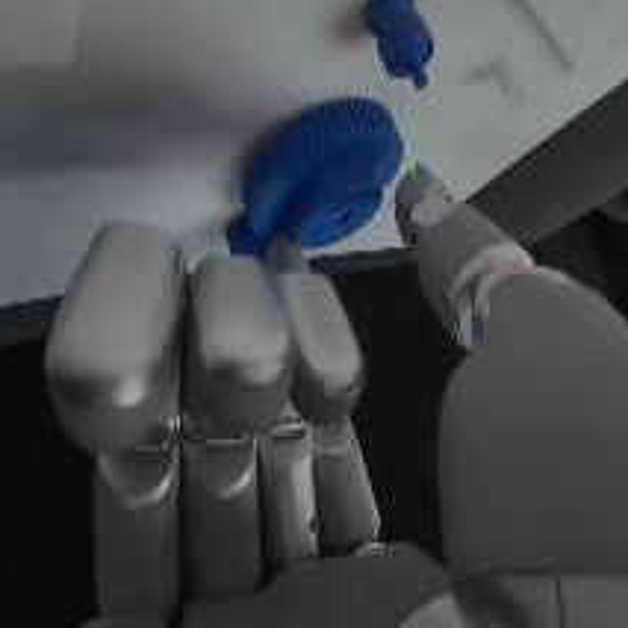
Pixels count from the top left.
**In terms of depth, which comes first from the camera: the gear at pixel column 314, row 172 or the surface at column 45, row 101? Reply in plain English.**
Of the gear at pixel column 314, row 172 and the surface at column 45, row 101, the lower depth value goes to the surface at column 45, row 101.

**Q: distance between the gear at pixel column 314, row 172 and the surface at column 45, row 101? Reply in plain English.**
The distance separating the gear at pixel column 314, row 172 and the surface at column 45, row 101 is roughly 7.7 cm.

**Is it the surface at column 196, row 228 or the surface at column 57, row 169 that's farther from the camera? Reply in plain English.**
Of the surface at column 196, row 228 and the surface at column 57, row 169, the more distant from the viewpoint is the surface at column 196, row 228.

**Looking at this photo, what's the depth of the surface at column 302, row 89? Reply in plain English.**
From the viewpoint of this photo, the surface at column 302, row 89 is 10.9 cm away.

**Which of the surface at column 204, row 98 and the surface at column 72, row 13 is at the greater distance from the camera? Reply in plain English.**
Of the surface at column 204, row 98 and the surface at column 72, row 13, the more distant from the viewpoint is the surface at column 204, row 98.

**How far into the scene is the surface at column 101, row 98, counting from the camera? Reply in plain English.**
Relative to the camera, the surface at column 101, row 98 sits at a depth of 8.4 cm.

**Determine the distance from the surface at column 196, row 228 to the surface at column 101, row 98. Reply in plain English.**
The distance of the surface at column 196, row 228 from the surface at column 101, row 98 is about 7.3 cm.

